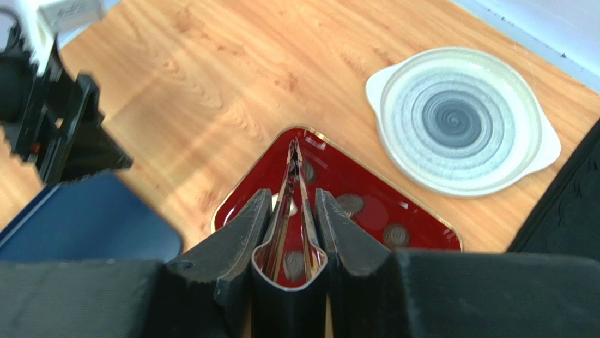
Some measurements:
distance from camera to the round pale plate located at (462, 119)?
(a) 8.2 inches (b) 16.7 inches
b
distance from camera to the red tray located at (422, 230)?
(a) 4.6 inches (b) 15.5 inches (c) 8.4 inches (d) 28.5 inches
b
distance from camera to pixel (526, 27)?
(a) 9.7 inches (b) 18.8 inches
b
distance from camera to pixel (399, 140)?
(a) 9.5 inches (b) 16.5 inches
b
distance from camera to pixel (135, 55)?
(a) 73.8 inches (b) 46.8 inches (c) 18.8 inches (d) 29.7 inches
c
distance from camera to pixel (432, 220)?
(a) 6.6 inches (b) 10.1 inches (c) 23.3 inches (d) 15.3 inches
d
